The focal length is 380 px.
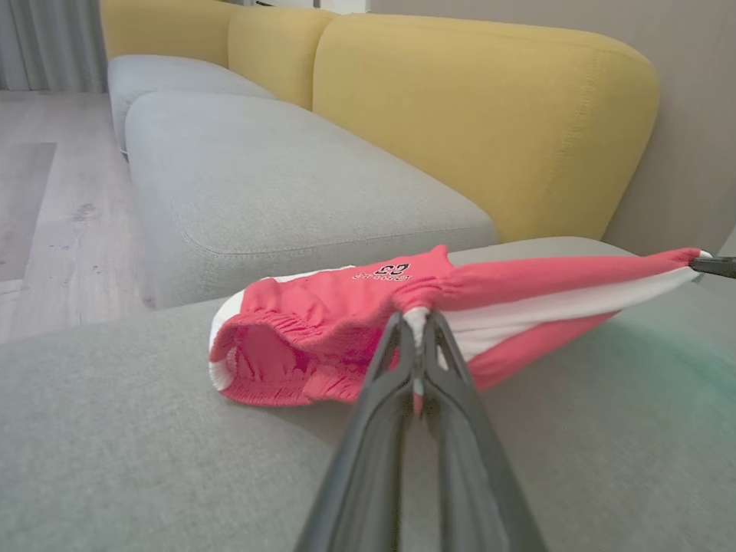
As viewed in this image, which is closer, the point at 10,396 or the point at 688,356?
the point at 10,396

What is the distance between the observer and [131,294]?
36.44 inches

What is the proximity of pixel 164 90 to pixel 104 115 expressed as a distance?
1.330 meters

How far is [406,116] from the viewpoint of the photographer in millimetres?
998

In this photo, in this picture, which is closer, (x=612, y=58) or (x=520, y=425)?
(x=520, y=425)

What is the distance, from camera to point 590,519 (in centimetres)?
17.8

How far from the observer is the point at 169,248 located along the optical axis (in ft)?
1.761

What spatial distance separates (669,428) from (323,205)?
498 mm

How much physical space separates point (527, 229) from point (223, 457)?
2.259ft

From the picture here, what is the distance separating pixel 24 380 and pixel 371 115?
107.7cm

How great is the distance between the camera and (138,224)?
121.7cm

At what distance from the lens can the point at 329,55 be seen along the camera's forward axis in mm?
1339

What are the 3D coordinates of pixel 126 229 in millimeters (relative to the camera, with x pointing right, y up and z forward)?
(-700, 134, 1179)

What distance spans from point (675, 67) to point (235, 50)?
212.4 cm

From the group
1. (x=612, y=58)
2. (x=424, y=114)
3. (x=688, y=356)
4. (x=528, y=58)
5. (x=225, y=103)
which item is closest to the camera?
(x=688, y=356)

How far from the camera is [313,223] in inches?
21.65

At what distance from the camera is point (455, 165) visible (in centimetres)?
85.6

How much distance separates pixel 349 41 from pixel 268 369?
128.6 cm

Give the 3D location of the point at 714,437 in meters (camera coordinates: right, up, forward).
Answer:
(0.253, -0.118, 0.234)

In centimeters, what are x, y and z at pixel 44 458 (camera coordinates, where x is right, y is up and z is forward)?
(-15.8, -8.9, 19.2)

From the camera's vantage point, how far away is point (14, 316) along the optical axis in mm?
824

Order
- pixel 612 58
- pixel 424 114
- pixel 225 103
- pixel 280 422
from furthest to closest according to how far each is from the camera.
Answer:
pixel 225 103, pixel 424 114, pixel 612 58, pixel 280 422
